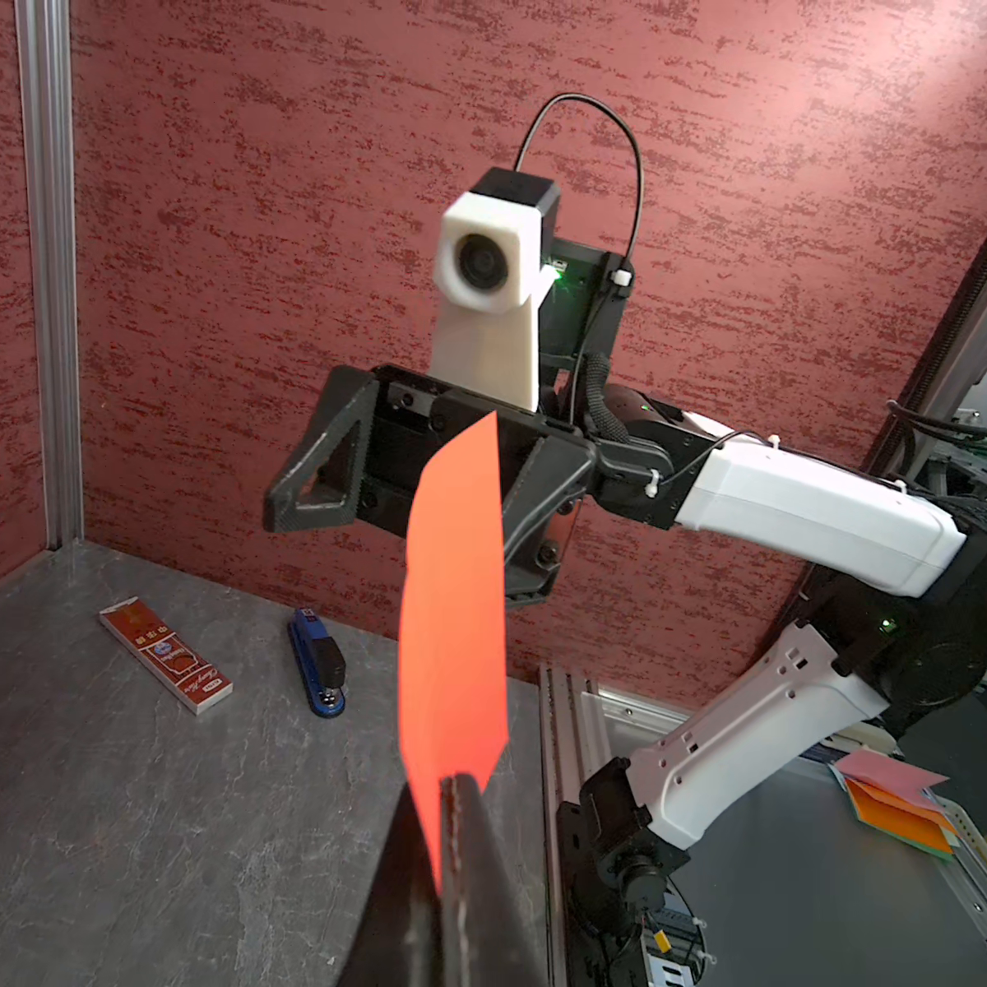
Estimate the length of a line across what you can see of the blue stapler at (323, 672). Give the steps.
Real size ≈ 13.8 cm
Edge pixels: (305, 609), (336, 715)
Size in the image = √((336 − 305)² + (715 − 609)²) = 110 px
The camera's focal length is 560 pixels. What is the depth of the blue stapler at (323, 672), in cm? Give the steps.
Depth = focal length × real size ÷ size in the image = 560 × 13.8 ÷ 110 = 70.3 cm
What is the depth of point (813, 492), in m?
0.33
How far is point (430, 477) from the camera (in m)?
0.11
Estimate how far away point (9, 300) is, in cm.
64.7
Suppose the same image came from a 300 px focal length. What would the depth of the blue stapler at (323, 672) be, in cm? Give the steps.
Depth = focal length × real size ÷ size in the image = 300 × 13.8 ÷ 110 = 37.6 cm
